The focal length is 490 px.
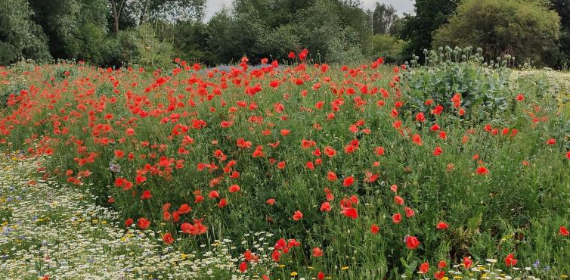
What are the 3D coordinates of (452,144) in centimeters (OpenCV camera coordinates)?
(145, 4, 431)

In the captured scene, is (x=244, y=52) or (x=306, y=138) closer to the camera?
(x=306, y=138)

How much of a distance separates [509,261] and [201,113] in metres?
3.91

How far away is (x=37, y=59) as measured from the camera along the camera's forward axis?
27.2m

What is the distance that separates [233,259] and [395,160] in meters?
1.59

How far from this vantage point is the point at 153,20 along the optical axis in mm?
43530

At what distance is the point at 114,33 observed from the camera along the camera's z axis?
38.2 m

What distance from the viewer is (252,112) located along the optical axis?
5.65 m

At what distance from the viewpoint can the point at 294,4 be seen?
3055cm

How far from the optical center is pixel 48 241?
4157 mm

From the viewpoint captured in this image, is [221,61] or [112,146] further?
[221,61]

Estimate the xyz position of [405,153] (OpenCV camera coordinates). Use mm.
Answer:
(1080, 118, 4437)

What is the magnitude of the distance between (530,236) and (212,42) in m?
31.3

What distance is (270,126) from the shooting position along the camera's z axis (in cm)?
505

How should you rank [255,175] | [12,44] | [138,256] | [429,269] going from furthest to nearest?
[12,44]
[255,175]
[138,256]
[429,269]

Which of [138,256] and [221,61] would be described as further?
[221,61]

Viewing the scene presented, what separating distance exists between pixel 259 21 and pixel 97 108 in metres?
23.6

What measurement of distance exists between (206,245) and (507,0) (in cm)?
2731

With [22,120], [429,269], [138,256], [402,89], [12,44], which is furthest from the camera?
[12,44]

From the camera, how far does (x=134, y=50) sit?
105ft

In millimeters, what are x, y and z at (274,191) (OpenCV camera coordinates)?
(-97, 459, 4379)

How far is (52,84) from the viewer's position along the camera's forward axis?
1214cm

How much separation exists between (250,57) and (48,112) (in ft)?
71.0
